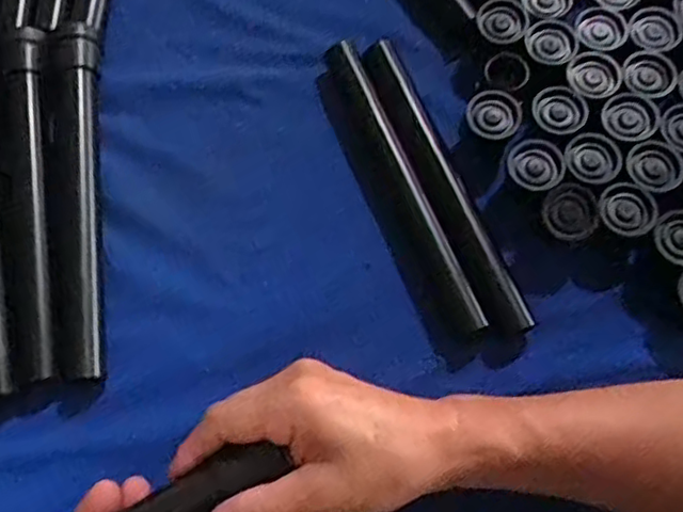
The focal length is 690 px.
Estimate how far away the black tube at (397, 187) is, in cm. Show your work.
Edge pixels: (329, 48), (468, 336)
Real size ≈ 21.0 cm
Apparent size = √((468 − 329)² + (336 − 48)²) = 320 px
Depth = focal length × real size / apparent size = 690 × 21.0 / 320 = 45.3 cm
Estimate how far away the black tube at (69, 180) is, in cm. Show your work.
Edge pixels: (72, 24), (74, 380)
Real size ≈ 23.3 cm
Apparent size = √((74 − 72)² + (380 − 24)²) = 356 px
Depth = focal length × real size / apparent size = 690 × 23.3 / 356 = 45.2 cm
